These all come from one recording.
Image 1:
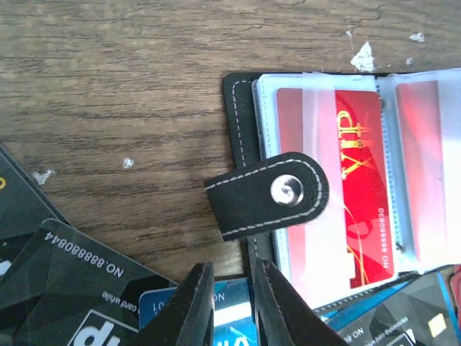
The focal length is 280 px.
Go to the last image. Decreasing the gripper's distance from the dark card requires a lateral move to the left.
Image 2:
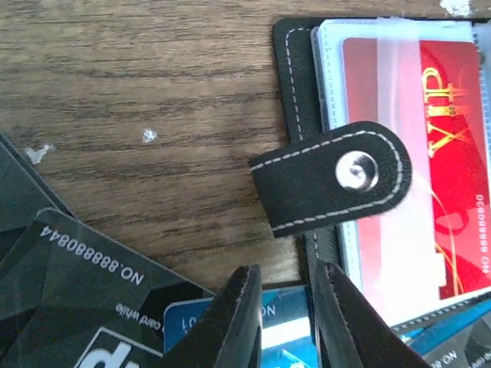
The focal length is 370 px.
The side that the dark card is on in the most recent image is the left.
